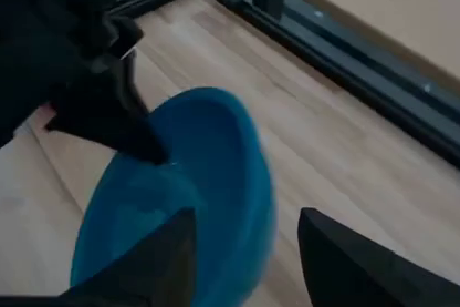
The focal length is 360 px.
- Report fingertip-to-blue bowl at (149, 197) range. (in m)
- about 0.160 metres
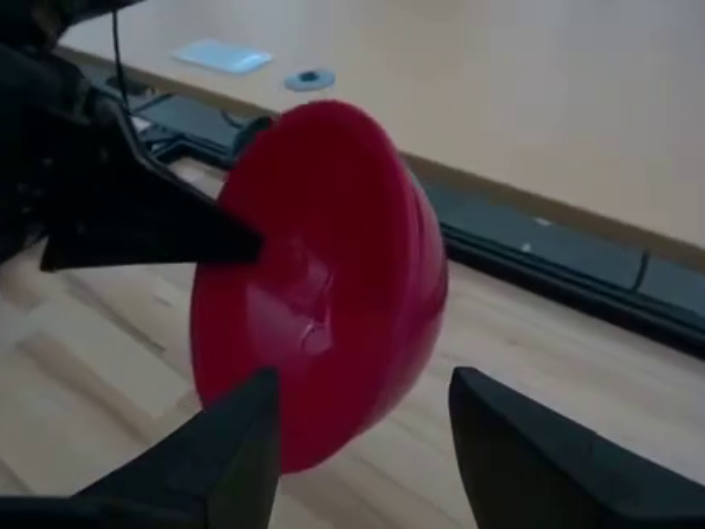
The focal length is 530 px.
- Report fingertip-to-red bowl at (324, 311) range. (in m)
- about 0.099 metres
